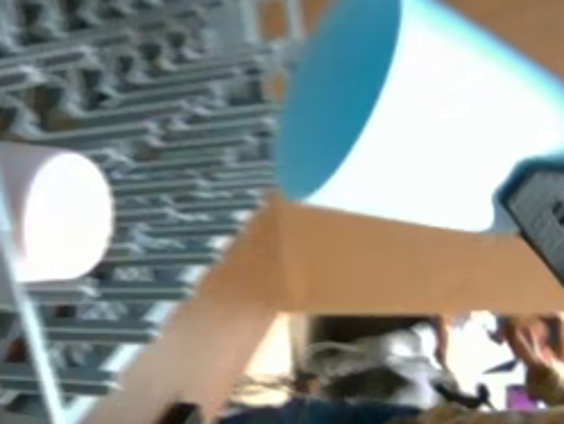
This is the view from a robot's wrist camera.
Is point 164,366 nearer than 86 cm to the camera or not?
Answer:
Yes
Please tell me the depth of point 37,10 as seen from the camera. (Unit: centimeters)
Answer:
44.2 cm, roughly.
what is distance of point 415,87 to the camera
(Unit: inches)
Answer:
9.0 in.
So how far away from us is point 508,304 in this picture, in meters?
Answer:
0.944 m from the camera.
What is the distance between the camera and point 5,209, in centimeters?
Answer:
I'd say 27.4 cm.
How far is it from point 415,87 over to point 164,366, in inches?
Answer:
Straight line: 17.7 in.
